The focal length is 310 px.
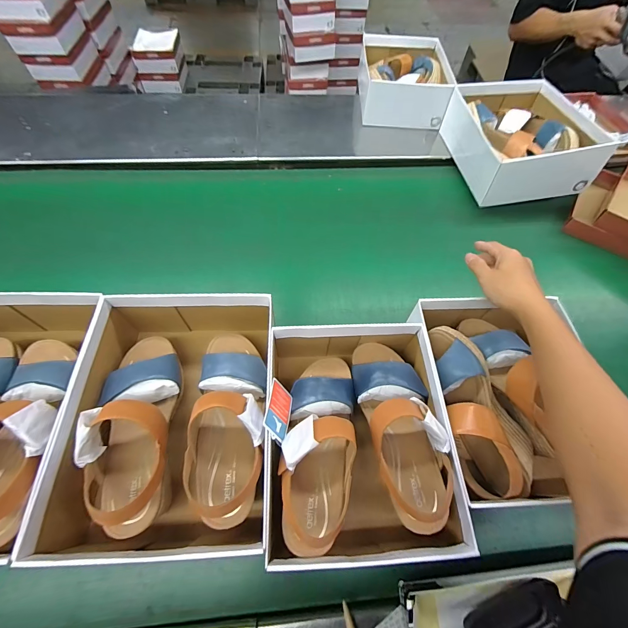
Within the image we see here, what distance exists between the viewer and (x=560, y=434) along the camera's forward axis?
31.0cm

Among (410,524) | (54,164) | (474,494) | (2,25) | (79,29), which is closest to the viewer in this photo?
(410,524)

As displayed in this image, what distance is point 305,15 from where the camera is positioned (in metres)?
1.532

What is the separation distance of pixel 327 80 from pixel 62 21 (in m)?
1.242

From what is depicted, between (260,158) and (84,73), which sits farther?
(84,73)

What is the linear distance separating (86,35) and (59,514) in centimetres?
206.7

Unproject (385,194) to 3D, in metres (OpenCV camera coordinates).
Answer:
(0.165, -0.278, 0.725)

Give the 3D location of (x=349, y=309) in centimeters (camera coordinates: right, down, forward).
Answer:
(6.5, -0.9, 56.9)

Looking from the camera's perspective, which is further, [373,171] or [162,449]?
[373,171]

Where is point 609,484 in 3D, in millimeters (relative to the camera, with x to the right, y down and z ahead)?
(247, 142, 261)

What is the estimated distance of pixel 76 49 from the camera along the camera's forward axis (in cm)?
143.5

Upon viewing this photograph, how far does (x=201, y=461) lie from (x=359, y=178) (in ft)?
2.174

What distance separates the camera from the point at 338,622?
0.351 meters

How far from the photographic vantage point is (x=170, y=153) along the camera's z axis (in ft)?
2.427

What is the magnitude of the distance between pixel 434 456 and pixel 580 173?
67.6 cm

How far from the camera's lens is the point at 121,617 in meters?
0.356

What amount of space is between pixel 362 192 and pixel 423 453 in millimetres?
576

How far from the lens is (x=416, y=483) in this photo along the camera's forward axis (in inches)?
14.17

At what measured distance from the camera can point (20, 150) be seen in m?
0.727

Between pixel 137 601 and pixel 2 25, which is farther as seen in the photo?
pixel 2 25

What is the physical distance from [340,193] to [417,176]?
0.183m

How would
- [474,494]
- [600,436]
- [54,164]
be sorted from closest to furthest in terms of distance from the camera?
1. [600,436]
2. [474,494]
3. [54,164]

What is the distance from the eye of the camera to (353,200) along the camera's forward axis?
2.394 feet
